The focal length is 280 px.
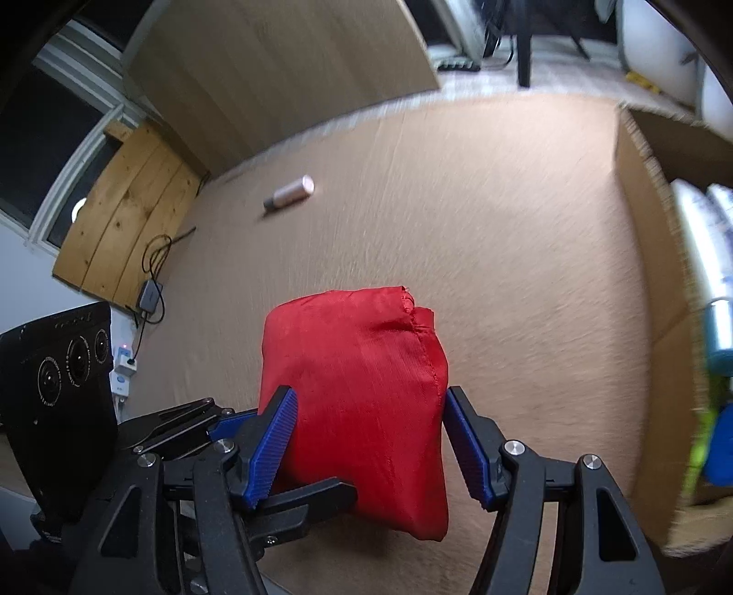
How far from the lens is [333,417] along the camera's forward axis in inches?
4.38

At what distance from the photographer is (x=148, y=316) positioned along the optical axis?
0.477m

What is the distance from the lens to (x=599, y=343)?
12.3 centimetres

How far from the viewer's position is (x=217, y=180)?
54.5 centimetres

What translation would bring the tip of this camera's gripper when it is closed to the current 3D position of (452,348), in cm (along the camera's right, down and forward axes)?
(5.1, -1.7, 4.0)

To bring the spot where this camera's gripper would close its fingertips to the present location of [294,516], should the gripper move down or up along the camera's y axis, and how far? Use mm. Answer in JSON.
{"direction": "down", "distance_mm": 33}

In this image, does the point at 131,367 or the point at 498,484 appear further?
the point at 131,367

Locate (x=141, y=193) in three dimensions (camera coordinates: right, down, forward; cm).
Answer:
(-53.9, -29.6, 46.3)

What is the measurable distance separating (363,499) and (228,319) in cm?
26.5

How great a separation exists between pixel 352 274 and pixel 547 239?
152 millimetres

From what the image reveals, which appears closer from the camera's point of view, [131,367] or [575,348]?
[575,348]

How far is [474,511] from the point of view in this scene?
0.126 m

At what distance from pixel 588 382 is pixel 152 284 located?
671 millimetres

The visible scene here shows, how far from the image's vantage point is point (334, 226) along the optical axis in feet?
0.855

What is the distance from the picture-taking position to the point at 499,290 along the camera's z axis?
16.6 centimetres

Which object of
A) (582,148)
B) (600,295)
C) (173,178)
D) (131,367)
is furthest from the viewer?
(173,178)

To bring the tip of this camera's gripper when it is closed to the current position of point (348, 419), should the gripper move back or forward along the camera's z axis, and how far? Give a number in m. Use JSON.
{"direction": "back", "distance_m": 0.020}

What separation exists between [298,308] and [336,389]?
0.048 m

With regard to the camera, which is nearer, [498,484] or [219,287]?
[498,484]

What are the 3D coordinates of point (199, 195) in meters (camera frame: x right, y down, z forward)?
(-0.428, -0.311, 0.576)

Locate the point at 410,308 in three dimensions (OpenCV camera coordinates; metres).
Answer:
(0.018, -0.004, 0.118)

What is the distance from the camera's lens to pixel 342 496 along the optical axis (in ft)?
0.304

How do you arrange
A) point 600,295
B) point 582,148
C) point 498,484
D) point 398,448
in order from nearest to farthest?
point 498,484
point 398,448
point 600,295
point 582,148

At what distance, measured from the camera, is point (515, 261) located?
166 millimetres

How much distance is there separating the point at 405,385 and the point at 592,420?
114 millimetres

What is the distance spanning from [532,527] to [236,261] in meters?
0.378

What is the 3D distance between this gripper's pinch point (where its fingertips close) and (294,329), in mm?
48
